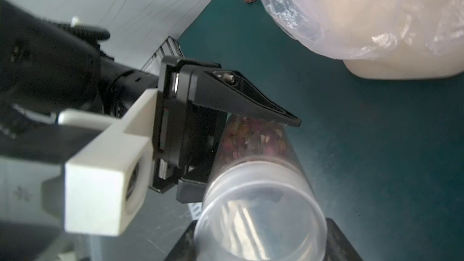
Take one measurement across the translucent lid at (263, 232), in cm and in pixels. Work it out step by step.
True size ≈ 5.3 cm
Edges: (201, 215), (324, 250)
Size in the image = √((324 - 201)² + (250 - 215)²) = 128 px
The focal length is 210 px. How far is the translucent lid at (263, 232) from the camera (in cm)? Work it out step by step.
Depth = focal length × true size / size in the image = 210 × 5.3 / 128 = 8.7 cm
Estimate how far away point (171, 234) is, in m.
0.469
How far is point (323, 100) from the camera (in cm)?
38.6
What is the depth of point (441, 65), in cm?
26.1
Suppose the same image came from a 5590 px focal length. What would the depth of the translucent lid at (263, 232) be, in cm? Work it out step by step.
Depth = focal length × true size / size in the image = 5590 × 5.3 / 128 = 231.5 cm
